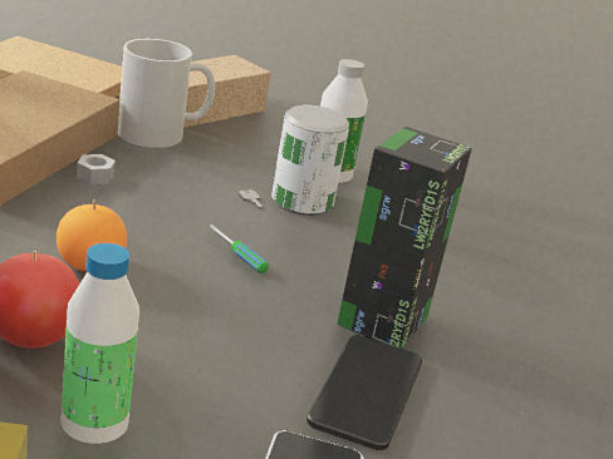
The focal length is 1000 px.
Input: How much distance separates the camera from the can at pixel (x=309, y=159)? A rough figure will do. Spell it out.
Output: one hundred twelve centimetres
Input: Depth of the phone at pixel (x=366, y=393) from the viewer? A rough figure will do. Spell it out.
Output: eighty-six centimetres
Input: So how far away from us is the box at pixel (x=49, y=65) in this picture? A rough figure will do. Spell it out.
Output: one hundred thirty-nine centimetres
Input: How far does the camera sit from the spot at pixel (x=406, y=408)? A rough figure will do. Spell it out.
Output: eighty-six centimetres
